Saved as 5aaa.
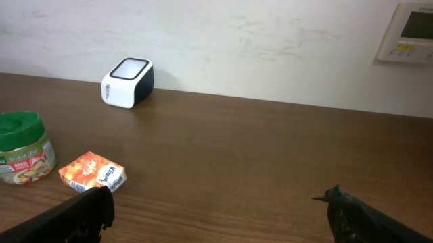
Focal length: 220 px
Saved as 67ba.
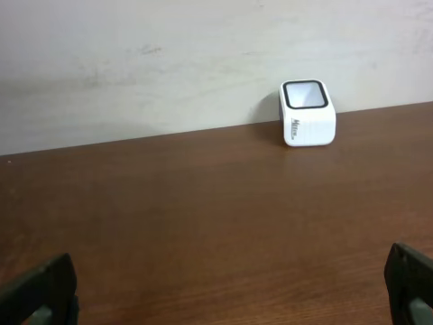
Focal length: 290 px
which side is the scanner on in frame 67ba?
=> Right
